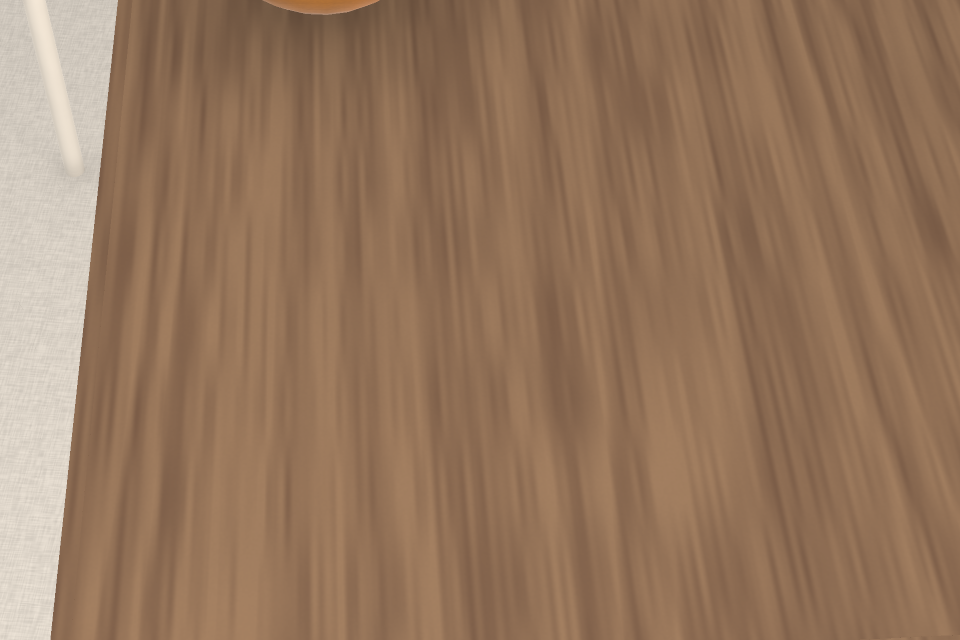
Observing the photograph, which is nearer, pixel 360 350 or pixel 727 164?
pixel 360 350

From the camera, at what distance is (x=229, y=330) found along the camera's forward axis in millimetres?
370

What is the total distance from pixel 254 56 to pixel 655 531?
0.576ft

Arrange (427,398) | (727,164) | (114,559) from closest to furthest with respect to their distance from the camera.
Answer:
1. (114,559)
2. (427,398)
3. (727,164)

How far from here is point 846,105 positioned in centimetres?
42.4

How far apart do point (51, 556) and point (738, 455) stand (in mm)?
1661

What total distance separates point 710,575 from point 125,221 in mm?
166

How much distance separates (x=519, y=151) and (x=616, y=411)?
0.274 feet

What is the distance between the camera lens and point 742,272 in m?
0.386

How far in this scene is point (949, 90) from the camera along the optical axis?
1.406 feet

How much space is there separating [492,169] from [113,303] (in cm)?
10.1

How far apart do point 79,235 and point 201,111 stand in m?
1.855

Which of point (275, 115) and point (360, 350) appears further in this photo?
point (275, 115)

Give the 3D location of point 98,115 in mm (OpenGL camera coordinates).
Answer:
(-566, 303, -2347)

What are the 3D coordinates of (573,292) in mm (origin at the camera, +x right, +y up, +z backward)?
(22, 7, -380)

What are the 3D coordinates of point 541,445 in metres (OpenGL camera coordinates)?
(0.014, -0.028, -0.353)

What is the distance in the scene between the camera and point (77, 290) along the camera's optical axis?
214.3 cm

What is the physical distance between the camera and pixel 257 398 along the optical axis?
35.8 centimetres

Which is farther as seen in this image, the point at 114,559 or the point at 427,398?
the point at 427,398

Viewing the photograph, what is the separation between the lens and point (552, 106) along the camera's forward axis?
41.9 cm

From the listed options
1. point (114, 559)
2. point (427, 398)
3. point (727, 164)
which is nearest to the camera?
point (114, 559)

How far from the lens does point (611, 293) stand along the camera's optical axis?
0.381 metres

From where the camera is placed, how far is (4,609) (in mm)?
1848
